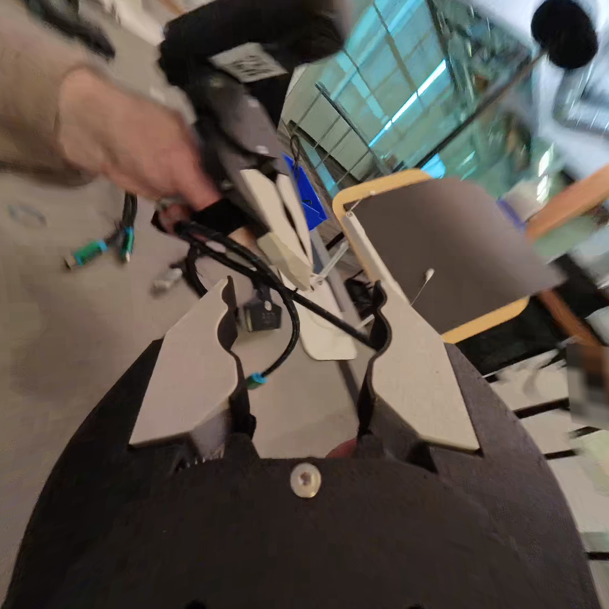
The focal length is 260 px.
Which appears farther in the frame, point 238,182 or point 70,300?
point 70,300

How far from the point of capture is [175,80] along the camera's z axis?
168 mm

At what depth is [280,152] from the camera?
8.02 inches

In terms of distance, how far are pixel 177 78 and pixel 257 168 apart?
0.231 feet

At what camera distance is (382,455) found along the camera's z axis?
57 mm

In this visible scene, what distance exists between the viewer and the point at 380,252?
443 mm

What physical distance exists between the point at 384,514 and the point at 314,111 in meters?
5.923

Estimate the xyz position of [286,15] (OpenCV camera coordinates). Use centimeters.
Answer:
(-0.9, -14.4, 12.7)

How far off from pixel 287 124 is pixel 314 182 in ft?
5.735

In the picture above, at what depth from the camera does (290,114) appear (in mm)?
4691

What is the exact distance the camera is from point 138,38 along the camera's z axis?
817 mm

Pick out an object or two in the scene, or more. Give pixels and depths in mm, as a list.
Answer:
- switch (263,318): 371 mm
- table (82,329): 240 mm

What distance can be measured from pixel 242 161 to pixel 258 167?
33 millimetres

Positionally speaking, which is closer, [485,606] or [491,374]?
[485,606]

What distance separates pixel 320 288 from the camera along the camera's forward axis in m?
0.614

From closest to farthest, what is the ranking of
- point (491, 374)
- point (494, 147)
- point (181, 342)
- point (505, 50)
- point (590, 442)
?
point (181, 342) → point (590, 442) → point (491, 374) → point (505, 50) → point (494, 147)

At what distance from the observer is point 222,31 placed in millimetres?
140

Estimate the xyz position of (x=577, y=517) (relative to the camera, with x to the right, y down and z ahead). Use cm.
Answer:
(328.5, 257.0, 307.9)
